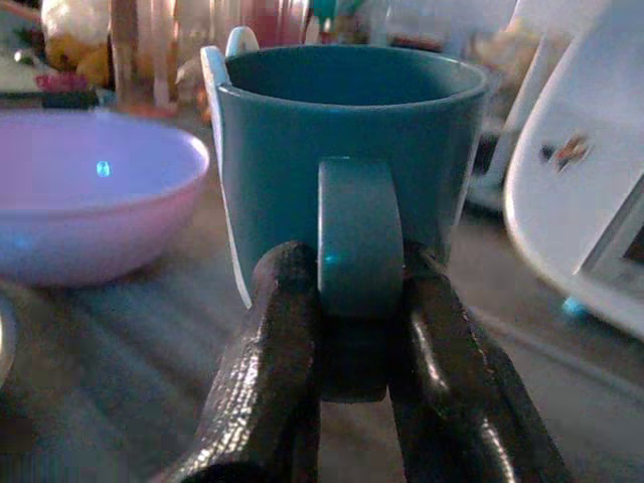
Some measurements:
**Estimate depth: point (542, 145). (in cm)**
around 25.0cm

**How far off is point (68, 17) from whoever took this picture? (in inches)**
around 25.5in

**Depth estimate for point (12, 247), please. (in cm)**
around 16.9cm

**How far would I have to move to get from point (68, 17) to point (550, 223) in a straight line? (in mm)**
around 757mm

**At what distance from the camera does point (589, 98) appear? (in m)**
around 0.245m

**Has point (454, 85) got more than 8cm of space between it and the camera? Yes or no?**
yes

